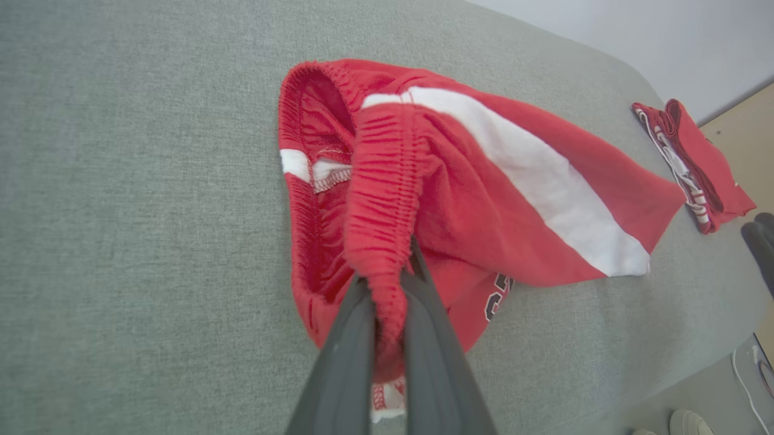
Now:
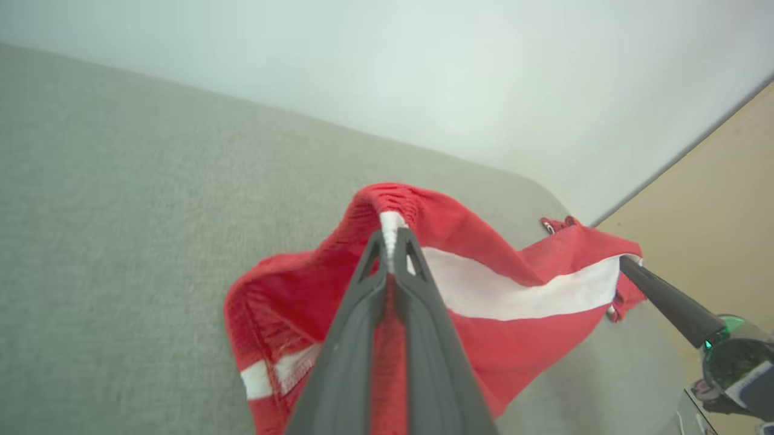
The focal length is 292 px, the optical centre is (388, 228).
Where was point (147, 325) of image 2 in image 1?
[140, 183]
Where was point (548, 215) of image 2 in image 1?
[642, 101]
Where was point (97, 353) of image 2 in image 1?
[87, 210]
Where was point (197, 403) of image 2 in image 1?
[200, 269]
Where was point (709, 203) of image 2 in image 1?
out of view
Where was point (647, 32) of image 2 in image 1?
out of view
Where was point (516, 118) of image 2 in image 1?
out of view
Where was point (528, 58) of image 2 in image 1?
out of view
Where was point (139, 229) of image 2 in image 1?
[128, 78]
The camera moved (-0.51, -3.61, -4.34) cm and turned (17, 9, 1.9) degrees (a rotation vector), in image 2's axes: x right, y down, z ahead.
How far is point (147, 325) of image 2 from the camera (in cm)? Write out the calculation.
In image 1: (140, 183)
Lens distortion: too large to triangulate
Depth by eye: about 16.6 cm
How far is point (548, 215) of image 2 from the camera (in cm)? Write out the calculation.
In image 1: (642, 101)
Lens distortion: too large to triangulate
Depth by eye: about 56.8 cm
